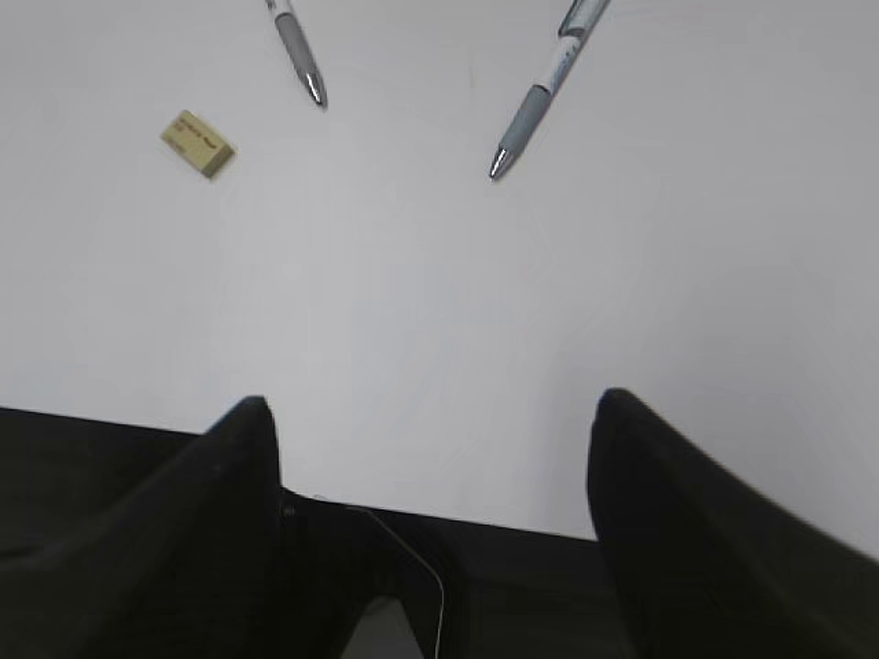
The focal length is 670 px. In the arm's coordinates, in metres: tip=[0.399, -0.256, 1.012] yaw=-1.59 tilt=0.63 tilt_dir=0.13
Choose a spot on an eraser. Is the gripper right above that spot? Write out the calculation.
Eraser: at (190, 136)
Going straight down, the gripper lands at: (476, 441)
Error right in the picture ~ -0.150 m
Error up in the picture ~ 0.163 m
Picture right, in the arm's axes = (cos(yaw), sin(yaw)) = (cos(-1.59), sin(-1.59)) = (-0.019, -1.000)
Picture up, in the arm's axes = (-sin(yaw), cos(yaw)) = (1.000, -0.019)
Move = error right * picture right + error up * picture up = -0.150 * (-0.019, -1.000) + 0.163 * (1.000, -0.019) = (0.166, 0.147) m
Target = tip + move = (0.399, -0.256) + (0.166, 0.147) = (0.565, -0.109) m
Distance to move = sqrt(0.166**2 + 0.147**2) = 0.222 m
Lined up (within 0.02 m)? 0.222 >= 0.02, so no
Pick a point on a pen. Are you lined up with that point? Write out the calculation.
Pen: at (519, 129)
Going straight down, the gripper lands at: (476, 441)
Error right in the picture ~ 0.027 m
Error up in the picture ~ 0.161 m
Picture right, in the arm's axes = (cos(yaw), sin(yaw)) = (cos(-1.59), sin(-1.59)) = (-0.019, -1.000)
Picture up, in the arm's axes = (-sin(yaw), cos(yaw)) = (1.000, -0.019)
Move = error right * picture right + error up * picture up = 0.027 * (-0.019, -1.000) + 0.161 * (1.000, -0.019) = (0.160, -0.030) m
Target = tip + move = (0.399, -0.256) + (0.160, -0.030) = (0.559, -0.286) m
Distance to move = sqrt(0.160**2 + (-0.030)**2) = 0.163 m
Lined up (within 0.02 m)? 0.163 >= 0.02, so no
